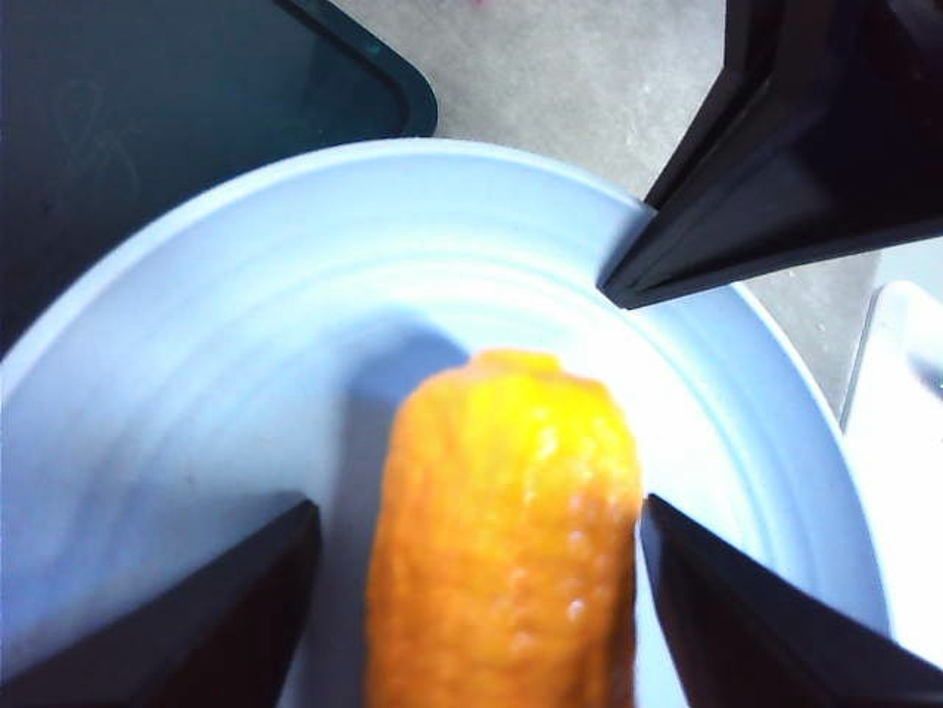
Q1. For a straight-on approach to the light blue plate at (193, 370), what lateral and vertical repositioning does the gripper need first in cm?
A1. 5.2 left / 2.7 up

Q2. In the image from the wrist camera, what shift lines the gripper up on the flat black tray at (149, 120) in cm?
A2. 12.1 left / 6.5 up

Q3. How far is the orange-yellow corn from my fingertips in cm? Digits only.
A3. 2.3

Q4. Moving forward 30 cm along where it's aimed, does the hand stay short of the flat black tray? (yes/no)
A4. No

